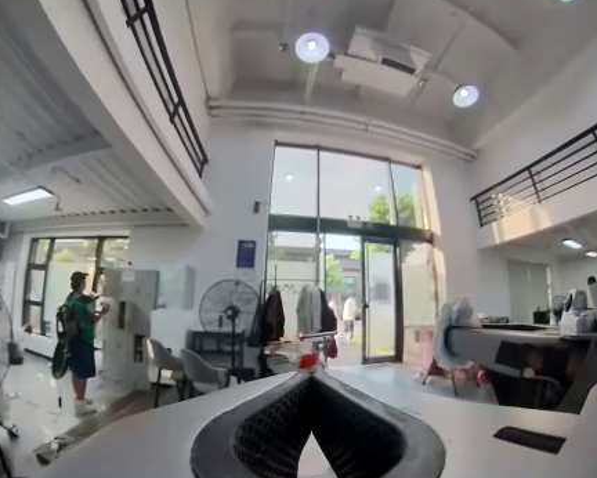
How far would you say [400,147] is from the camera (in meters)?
4.475

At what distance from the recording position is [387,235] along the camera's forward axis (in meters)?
4.081

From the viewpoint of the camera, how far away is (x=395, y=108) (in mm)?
4569

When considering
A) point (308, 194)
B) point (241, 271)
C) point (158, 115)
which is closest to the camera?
point (158, 115)

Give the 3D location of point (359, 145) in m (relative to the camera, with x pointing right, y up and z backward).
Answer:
(1.330, 2.089, -4.425)

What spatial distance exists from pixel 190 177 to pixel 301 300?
2.331 metres

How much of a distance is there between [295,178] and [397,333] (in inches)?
144.31

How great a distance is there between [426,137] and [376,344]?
181.85 inches

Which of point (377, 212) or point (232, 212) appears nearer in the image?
point (232, 212)

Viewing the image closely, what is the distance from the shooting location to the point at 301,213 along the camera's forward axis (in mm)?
3935

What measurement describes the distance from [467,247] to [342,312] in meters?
3.313

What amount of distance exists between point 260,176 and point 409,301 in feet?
12.458

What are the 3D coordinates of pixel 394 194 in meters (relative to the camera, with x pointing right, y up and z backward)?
(2.121, 1.044, -4.434)

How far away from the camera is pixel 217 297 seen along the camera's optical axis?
2.748 meters

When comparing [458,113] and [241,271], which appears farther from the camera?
[458,113]

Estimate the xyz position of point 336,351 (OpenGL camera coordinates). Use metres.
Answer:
(0.580, -1.711, -2.863)

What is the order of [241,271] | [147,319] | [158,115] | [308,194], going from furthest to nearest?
[308,194] > [241,271] > [147,319] > [158,115]

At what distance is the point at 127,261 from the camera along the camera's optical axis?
9.720 feet

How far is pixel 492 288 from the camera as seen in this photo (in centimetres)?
378.5

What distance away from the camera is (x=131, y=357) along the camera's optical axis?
2.178 meters

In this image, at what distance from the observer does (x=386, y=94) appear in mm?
4322

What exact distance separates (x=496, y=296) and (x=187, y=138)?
708.4 centimetres

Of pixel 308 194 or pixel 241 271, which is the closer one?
pixel 241 271
